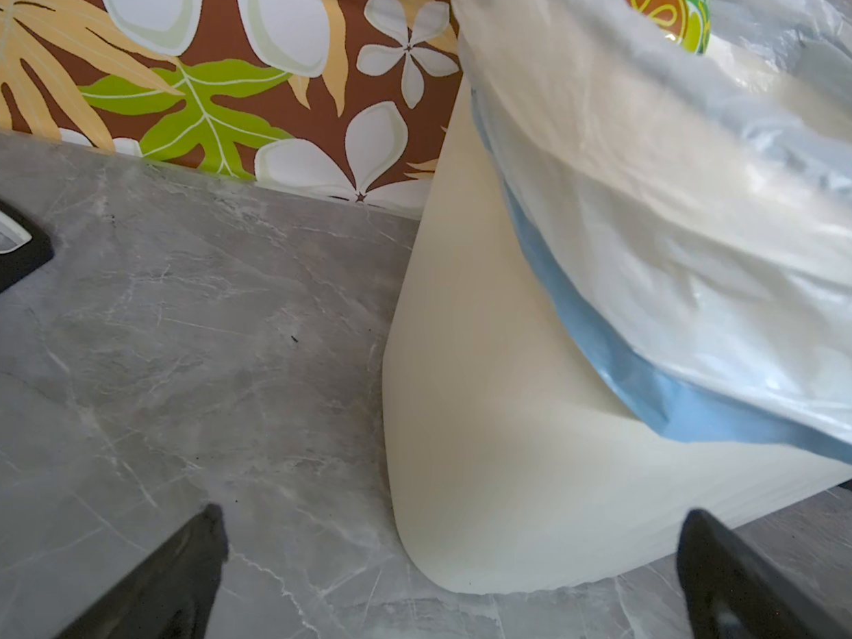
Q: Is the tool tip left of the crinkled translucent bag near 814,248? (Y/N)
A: Y
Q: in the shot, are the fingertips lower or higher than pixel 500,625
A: higher
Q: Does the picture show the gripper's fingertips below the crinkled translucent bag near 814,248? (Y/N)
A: Y
